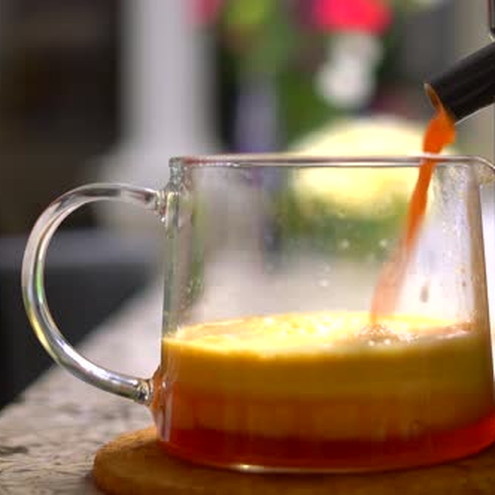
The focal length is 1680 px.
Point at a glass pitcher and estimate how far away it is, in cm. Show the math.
Pixel: (304, 312)
Edge pixels: (23, 272), (488, 339)
Apparent span = sqrt((488 - 23)**2 + (339 - 272)**2) = 470 px
Actual span ~ 16.8 cm
Distance from the camera = focal length * actual span / apparent span = 1680 * 16.8 / 470 = 60.1 cm
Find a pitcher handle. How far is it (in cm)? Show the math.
Pixel: (39, 295)
Edge pixels: (76, 188), (81, 379)
Apparent span = sqrt((81 - 76)**2 + (379 - 188)**2) = 191 px
Actual span ~ 7.0 cm
Distance from the camera = focal length * actual span / apparent span = 1680 * 7.0 / 191 = 61.6 cm
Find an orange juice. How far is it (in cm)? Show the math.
Pixel: (327, 391)
Edge pixels: (157, 394), (491, 391)
Apparent span = sqrt((491 - 157)**2 + (394 - 391)**2) = 334 px
Actual span ~ 11.6 cm
Distance from the camera = focal length * actual span / apparent span = 1680 * 11.6 / 334 = 58.3 cm
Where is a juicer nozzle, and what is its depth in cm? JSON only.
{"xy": [482, 73], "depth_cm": 62.2}
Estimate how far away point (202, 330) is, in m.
0.614
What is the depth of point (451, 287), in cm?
61.5
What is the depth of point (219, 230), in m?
0.608
